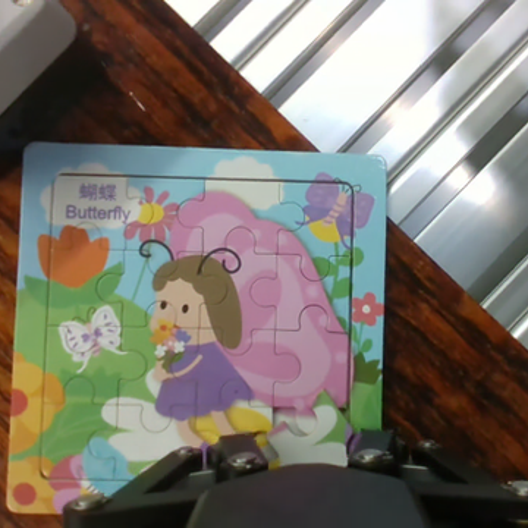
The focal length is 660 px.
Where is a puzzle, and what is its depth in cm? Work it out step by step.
Position in the image: (200, 310)
Endpoints: (16, 327), (381, 340)
Span in the image = sqrt((381 - 16)^2 + (340 - 327)^2) = 365 px
Physical span ≈ 14.7 cm
Distance from the camera = focal length * physical span / span in the image = 660 * 14.7 / 365 = 26.6 cm
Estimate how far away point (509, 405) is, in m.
0.274
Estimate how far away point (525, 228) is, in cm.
28.1
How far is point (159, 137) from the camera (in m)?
0.275
